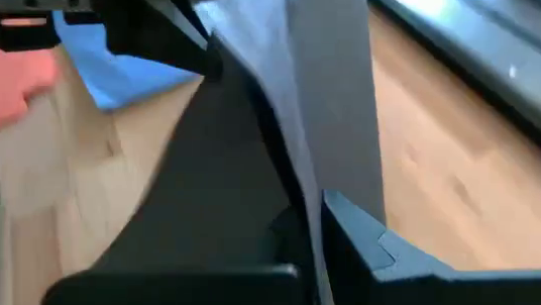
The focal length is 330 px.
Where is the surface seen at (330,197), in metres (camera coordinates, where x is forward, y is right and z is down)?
(0.094, 0.017, 0.013)

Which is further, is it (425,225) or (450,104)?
(450,104)

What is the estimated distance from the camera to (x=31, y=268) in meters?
0.231

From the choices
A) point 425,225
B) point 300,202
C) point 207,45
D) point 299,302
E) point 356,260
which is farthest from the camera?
point 425,225

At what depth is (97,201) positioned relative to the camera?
0.849 ft

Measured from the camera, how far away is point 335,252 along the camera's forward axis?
0.270 feet

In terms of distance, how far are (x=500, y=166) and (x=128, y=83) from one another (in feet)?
1.142

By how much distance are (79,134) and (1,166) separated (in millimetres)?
61

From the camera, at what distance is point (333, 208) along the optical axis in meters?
0.086

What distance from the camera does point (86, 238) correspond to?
24.2 cm

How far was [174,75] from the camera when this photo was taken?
13.12 inches

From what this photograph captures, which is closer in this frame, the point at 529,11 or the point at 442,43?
the point at 442,43

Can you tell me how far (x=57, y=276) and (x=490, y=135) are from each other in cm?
35.7

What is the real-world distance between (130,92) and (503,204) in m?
0.339

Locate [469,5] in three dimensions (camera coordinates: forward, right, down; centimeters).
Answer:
(175.9, 112.8, -83.1)

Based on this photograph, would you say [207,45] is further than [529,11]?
No

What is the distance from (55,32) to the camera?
0.199m

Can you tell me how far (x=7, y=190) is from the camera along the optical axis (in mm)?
267

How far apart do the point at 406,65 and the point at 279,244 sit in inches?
12.75

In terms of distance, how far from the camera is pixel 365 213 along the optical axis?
0.269 ft

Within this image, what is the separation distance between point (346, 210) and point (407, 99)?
0.850 ft

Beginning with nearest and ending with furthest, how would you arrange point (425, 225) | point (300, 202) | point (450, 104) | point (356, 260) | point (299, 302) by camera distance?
1. point (299, 302)
2. point (356, 260)
3. point (300, 202)
4. point (425, 225)
5. point (450, 104)

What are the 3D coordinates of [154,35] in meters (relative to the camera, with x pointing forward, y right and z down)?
(0.192, -0.067, -0.068)
